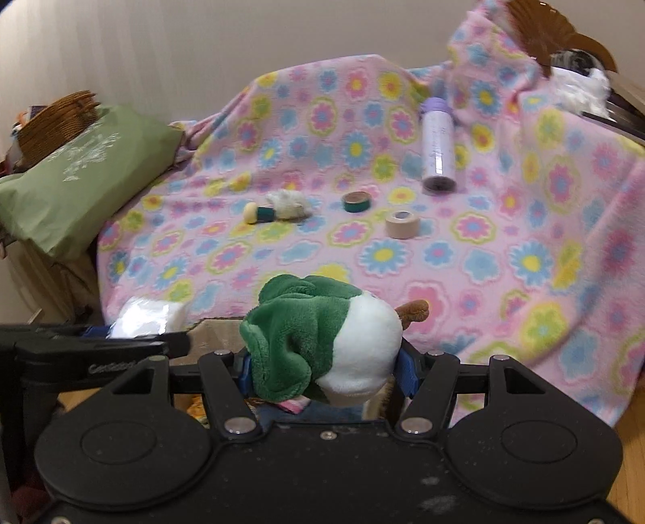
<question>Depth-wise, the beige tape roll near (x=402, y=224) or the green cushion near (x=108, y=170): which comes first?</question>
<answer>beige tape roll</answer>
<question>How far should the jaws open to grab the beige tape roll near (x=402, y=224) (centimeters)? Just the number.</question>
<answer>4.7</answer>
